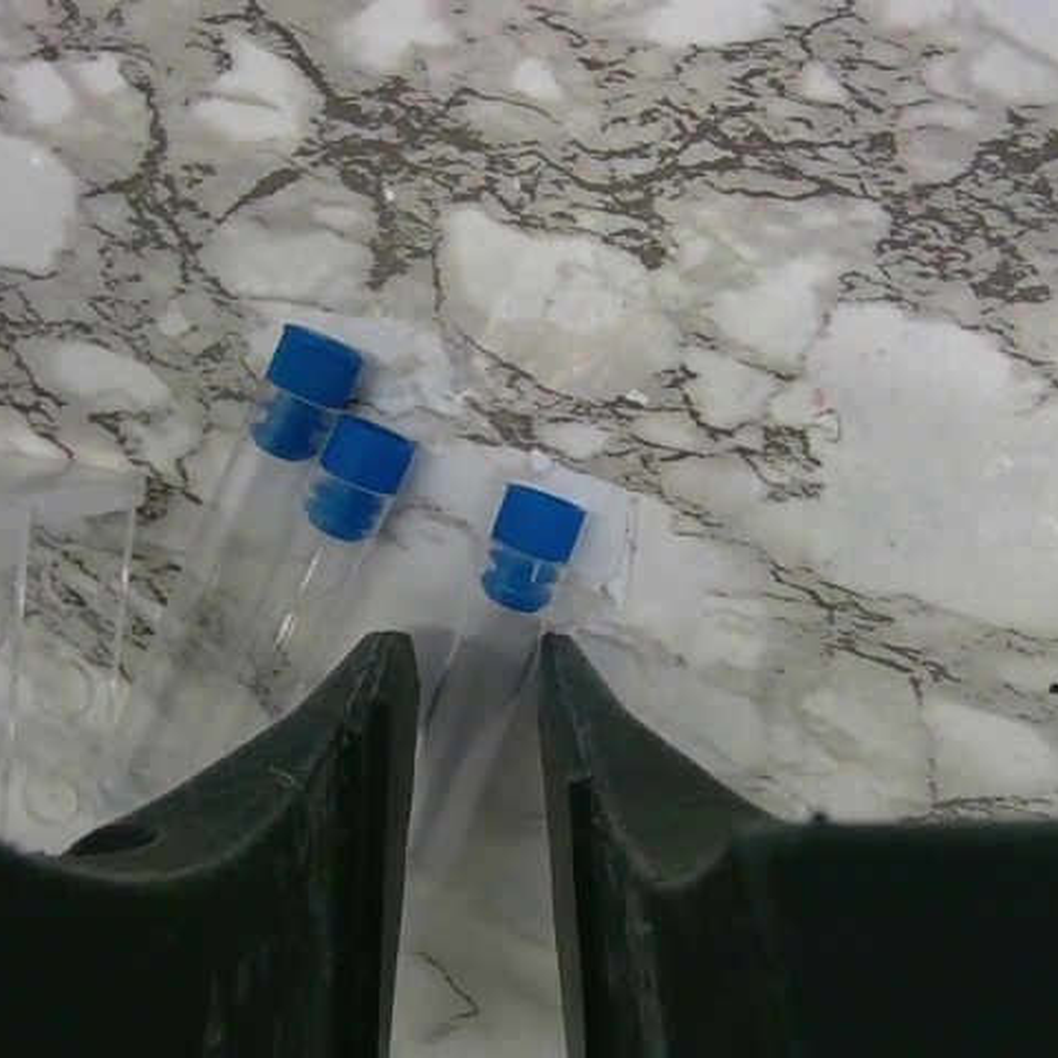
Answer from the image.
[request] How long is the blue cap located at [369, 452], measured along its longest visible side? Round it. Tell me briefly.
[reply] Looks like 2 centimetres.
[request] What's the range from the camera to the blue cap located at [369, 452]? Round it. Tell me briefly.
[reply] About 14 centimetres from the camera.
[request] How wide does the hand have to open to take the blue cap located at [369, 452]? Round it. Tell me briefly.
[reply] Looks like 1 centimetre.
